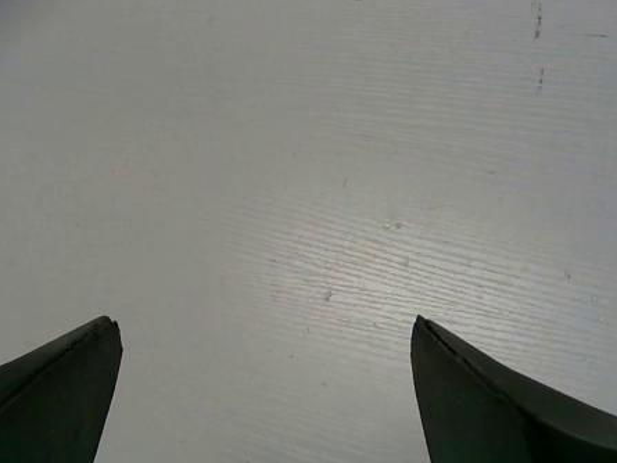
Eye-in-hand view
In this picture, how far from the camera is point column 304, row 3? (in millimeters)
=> 370
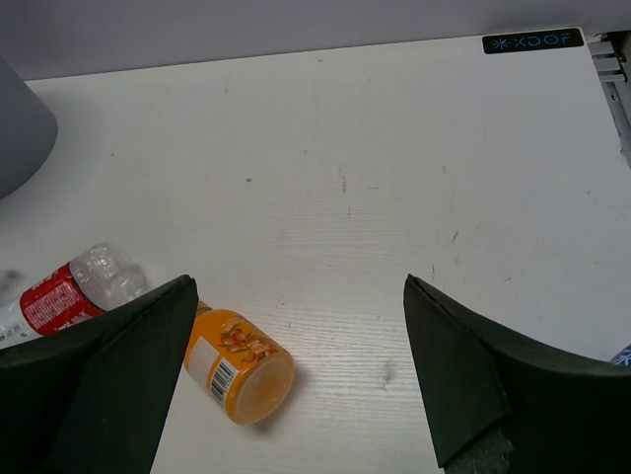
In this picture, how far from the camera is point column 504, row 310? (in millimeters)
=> 326
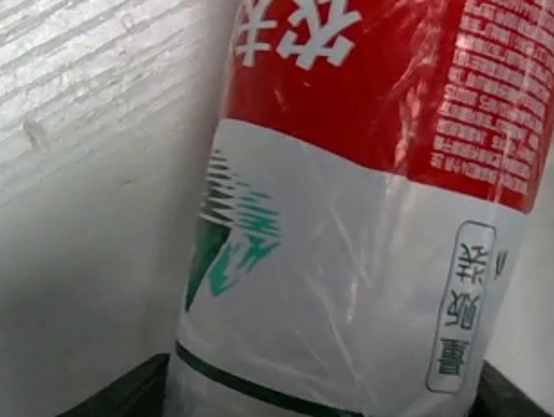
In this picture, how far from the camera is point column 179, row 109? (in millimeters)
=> 155
